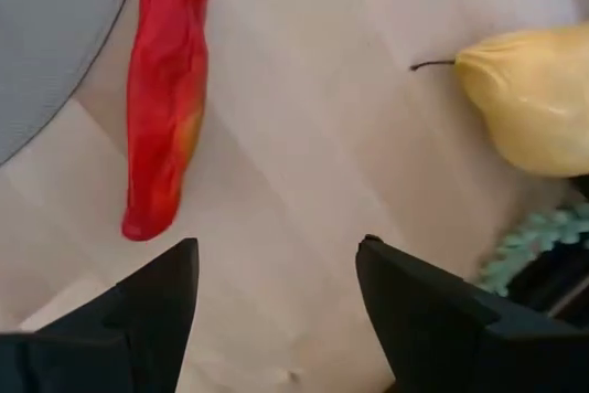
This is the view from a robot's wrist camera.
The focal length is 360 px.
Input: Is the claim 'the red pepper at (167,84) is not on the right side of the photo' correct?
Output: yes
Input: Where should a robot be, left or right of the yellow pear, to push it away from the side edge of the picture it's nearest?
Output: right
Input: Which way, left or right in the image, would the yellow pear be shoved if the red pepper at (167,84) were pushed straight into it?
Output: right
